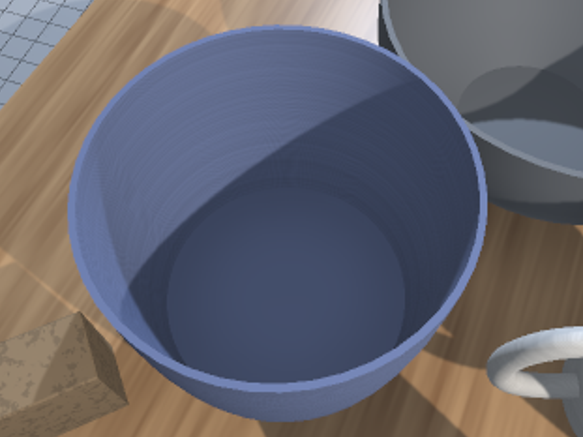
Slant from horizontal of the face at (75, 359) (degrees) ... 0
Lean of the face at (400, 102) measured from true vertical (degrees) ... 2
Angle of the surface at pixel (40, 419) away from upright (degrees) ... 0
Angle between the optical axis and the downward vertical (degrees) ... 27
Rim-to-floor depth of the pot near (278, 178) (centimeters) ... 10.7
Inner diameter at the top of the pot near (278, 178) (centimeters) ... 13.5
